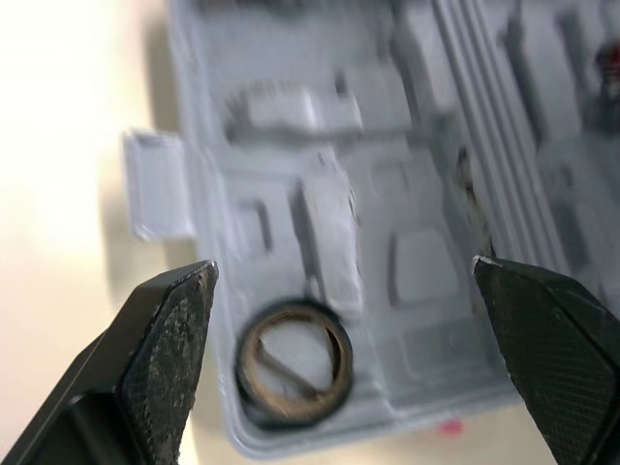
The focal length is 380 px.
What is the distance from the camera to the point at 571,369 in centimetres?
6.6

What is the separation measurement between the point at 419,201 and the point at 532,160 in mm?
50

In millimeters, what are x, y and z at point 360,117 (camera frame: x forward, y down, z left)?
(170, -53, -22)

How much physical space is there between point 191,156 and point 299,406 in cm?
10.3

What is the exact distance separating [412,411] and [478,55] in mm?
150

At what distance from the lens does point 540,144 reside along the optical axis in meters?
0.16

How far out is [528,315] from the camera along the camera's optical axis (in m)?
0.08

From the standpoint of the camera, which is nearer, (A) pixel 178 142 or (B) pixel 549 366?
(B) pixel 549 366

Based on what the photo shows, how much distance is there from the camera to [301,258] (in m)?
0.15

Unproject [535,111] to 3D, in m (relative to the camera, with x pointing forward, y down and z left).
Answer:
(0.164, -0.054, -0.096)

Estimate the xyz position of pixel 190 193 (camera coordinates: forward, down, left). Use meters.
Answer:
(0.145, -0.016, 0.047)

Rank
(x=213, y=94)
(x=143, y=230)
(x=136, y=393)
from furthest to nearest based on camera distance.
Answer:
(x=213, y=94) > (x=143, y=230) > (x=136, y=393)

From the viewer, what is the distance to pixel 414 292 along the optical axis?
15.8cm

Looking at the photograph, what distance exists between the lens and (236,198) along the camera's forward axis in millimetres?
160

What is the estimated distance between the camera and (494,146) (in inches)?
6.29

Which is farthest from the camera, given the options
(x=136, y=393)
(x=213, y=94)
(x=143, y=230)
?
(x=213, y=94)

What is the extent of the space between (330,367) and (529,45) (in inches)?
6.52

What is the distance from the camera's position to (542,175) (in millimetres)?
159

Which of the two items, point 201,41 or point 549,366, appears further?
point 201,41

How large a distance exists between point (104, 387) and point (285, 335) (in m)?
0.09

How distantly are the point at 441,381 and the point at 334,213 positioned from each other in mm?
76

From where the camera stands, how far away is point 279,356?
0.14 m

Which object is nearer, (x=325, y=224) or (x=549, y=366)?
(x=549, y=366)
